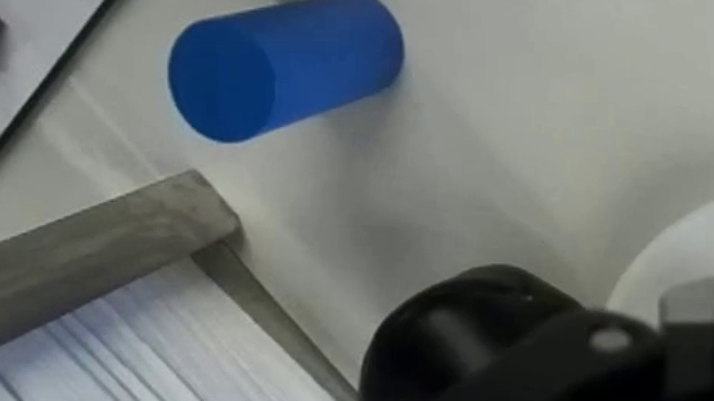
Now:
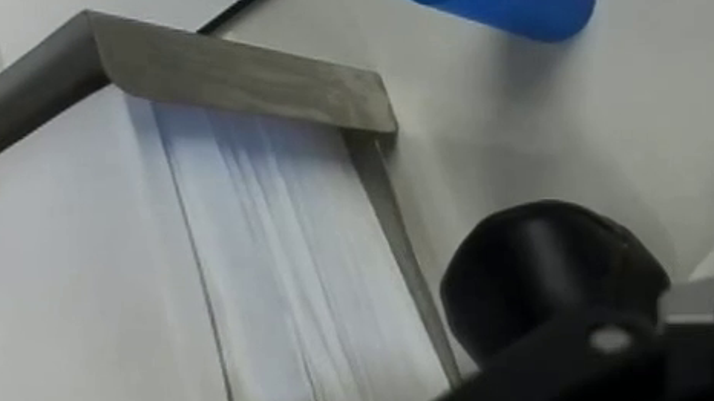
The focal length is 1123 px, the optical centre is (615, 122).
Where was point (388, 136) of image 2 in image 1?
[234, 235]
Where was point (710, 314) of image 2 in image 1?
on the gripper
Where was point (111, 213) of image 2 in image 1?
out of view
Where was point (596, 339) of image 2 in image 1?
on the gripper
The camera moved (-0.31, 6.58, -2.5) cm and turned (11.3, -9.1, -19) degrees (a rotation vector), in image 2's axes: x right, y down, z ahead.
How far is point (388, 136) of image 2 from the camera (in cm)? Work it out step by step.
Same point in image 1: (234, 235)
Lens distortion: small
With the camera's turn undone = (234, 235) rotated by (-11.3, 9.1, 19) degrees = (362, 351)
Shift in y = 351 - 136 = 215 px
Pixels from centre = 351 - 122 = 229 px
Depth = (focal length * move down - pixels from centre * move ahead) / shift = (1123 * 6.58 - 229 * (-2.5)) / 215 = (7389.34 - (-572.5)) / 215 = 7961.84 / 215 = 37.0 cm
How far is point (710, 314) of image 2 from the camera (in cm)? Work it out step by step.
Same point in image 1: it moves with the camera, so can't triangulate
Depth by eye ≈ 13.8 cm
